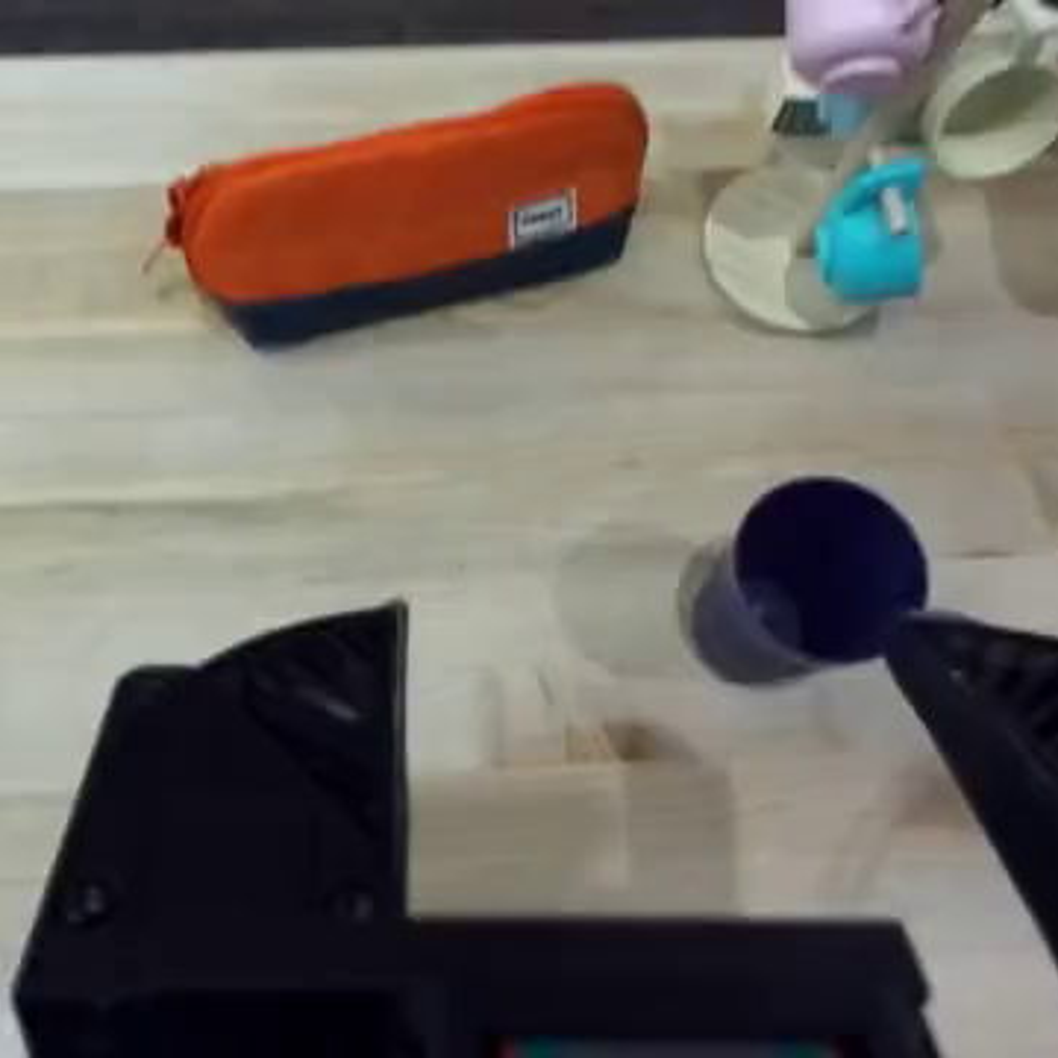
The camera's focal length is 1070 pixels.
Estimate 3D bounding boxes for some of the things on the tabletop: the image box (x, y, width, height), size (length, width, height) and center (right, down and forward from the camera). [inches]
- dark blue cup: [691, 479, 238, 206], [3.1, 2.8, 3.8], [4.3, 1.2, 19.0] in
- orange pencil case: [165, 82, 482, 265], [9.0, 2.1, 3.9], [-2.1, -5.8, 20.6] in

